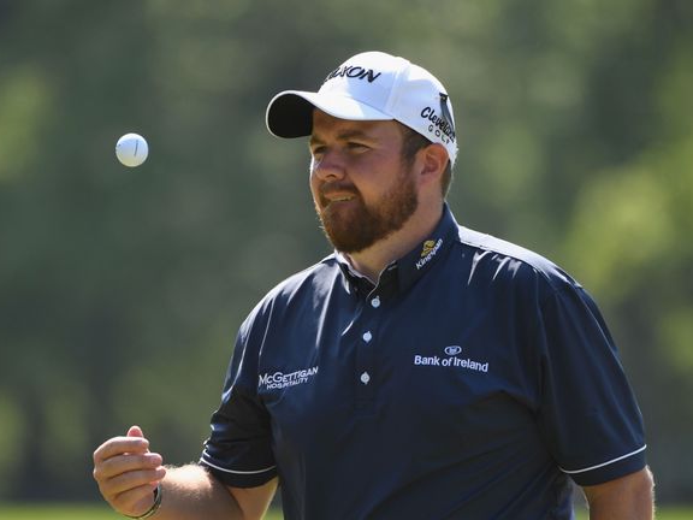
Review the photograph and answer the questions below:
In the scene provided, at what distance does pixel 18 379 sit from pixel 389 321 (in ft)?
180

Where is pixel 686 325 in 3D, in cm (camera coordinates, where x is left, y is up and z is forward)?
(-632, -122, 6294)

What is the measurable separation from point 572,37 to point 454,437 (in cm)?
5429

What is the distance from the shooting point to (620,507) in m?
8.74

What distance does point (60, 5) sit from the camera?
213 ft

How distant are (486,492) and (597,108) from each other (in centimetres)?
5320

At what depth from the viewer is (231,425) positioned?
32.5ft

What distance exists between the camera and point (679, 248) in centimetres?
5893

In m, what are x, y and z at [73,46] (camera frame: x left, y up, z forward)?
(5.15, 4.04, 63.86)

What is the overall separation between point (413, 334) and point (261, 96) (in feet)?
191

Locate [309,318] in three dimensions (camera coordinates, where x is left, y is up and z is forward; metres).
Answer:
(0.10, -0.16, 9.54)

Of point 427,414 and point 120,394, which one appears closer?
point 427,414

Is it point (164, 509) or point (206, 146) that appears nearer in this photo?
point (164, 509)

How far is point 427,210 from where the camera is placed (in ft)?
31.0

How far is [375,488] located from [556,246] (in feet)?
171

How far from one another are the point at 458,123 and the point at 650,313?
5158 mm

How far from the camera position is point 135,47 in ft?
209

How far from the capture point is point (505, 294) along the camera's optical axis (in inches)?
348

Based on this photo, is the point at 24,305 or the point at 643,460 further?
the point at 24,305

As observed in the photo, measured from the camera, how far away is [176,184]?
2503 inches

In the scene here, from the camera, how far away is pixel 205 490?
992 centimetres
